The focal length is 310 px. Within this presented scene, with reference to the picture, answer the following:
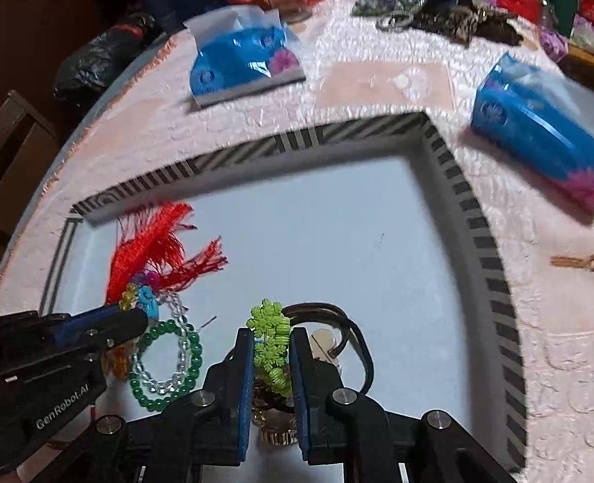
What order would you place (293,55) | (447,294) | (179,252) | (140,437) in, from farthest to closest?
(293,55) > (179,252) > (447,294) > (140,437)

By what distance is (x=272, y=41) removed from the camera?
28.9 centimetres

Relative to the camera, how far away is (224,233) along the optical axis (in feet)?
0.729

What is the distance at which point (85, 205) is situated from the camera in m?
0.250

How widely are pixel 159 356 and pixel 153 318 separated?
0.027m

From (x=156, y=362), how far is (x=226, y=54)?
1.042ft

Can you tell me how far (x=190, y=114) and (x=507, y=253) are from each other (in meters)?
0.351

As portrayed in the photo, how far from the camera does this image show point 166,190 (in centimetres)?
24.8

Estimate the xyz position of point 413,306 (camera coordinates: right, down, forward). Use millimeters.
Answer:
(67, 36, 165)

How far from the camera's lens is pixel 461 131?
22.5cm

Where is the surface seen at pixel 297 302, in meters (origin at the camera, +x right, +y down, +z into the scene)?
(0.000, 0.037, 0.182)

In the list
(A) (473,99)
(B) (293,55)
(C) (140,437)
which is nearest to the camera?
(C) (140,437)

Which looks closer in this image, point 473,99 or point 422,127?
point 422,127

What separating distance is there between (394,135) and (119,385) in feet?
0.899

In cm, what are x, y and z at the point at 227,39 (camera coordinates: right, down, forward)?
(-7.2, -23.2, 28.8)

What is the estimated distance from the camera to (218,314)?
19.0cm

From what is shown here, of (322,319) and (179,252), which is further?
(179,252)

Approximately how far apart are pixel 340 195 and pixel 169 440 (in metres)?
0.187

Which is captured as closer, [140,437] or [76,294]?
[140,437]

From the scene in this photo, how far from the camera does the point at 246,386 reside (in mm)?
84

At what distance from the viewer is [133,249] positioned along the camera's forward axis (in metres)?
0.230

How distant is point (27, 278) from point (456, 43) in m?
0.637

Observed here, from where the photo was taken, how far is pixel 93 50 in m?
0.580
